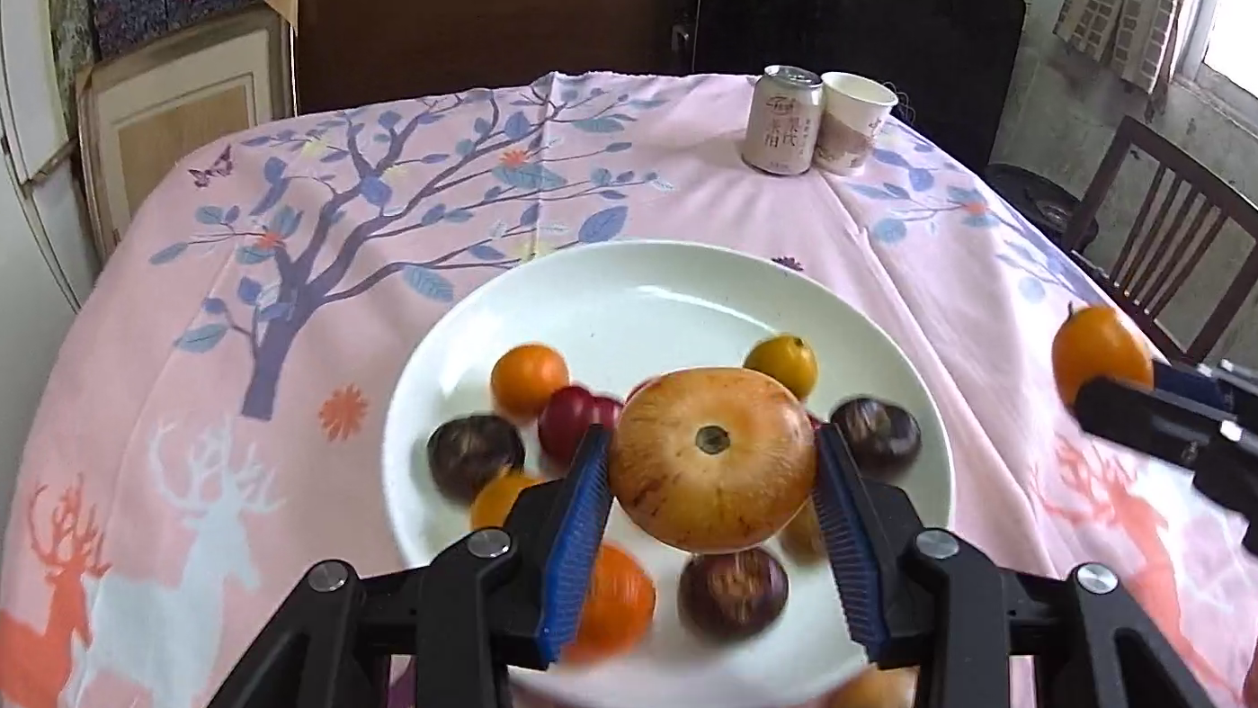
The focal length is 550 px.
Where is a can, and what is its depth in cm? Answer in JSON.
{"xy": [786, 110], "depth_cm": 45.2}
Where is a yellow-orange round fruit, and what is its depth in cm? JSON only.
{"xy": [710, 451], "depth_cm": 10.6}
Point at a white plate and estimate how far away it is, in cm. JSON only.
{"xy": [630, 313], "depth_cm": 31.2}
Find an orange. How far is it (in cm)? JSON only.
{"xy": [1095, 341], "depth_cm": 13.6}
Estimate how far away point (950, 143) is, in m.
1.428
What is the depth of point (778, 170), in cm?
49.0
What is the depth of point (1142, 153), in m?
1.099
